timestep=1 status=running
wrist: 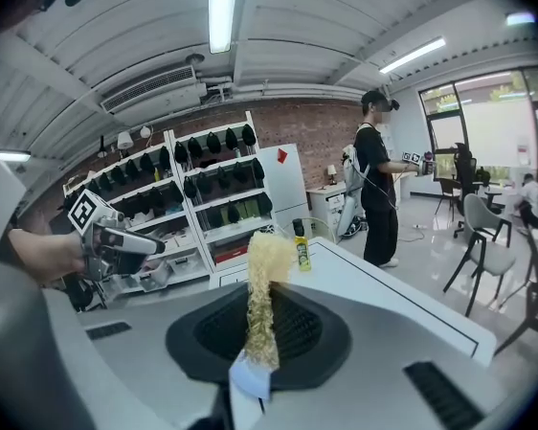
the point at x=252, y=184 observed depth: 2.0 metres
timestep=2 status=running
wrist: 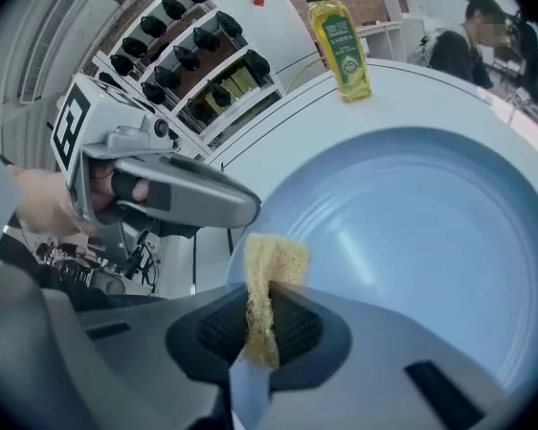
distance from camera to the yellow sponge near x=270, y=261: 0.1 metres
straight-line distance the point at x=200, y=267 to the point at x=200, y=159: 1.6 metres
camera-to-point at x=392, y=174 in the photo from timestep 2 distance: 0.1 metres
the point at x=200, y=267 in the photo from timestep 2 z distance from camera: 0.2 metres
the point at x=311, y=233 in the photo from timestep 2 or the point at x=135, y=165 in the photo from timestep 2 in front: The point at x=135, y=165 in the photo from timestep 2
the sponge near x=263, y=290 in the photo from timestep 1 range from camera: 0.1 metres
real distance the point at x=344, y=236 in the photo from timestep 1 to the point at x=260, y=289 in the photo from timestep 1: 2.4 metres
